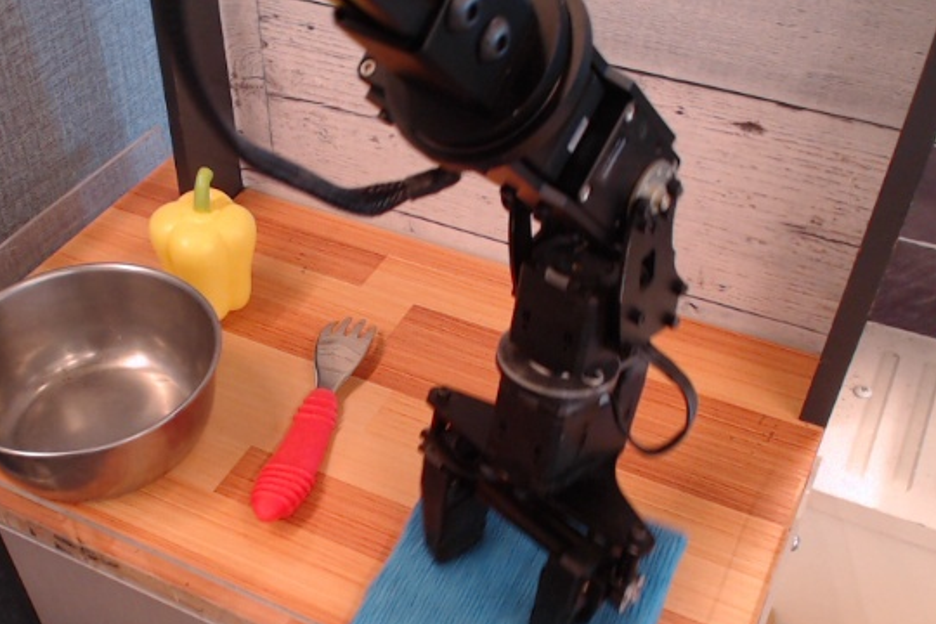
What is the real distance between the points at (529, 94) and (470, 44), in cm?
2.2
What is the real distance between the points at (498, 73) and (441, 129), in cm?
2.0
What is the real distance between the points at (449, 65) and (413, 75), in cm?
2.1
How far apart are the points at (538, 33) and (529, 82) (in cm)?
1.0
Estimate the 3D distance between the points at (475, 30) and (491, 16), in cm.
0.5
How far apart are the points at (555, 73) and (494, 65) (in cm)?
1.4
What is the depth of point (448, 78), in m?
0.209
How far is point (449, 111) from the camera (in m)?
0.234
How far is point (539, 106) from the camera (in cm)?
22.7
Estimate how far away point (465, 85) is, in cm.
21.4
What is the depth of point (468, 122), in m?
0.231
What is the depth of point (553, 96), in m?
0.228
